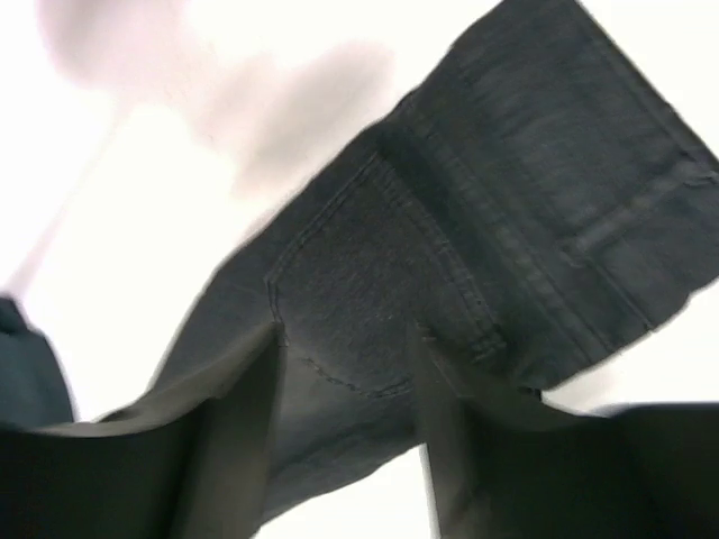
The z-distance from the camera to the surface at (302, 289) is 28.5 centimetres.
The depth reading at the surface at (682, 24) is 20.0 centimetres.
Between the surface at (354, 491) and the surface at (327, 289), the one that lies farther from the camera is the surface at (354, 491).
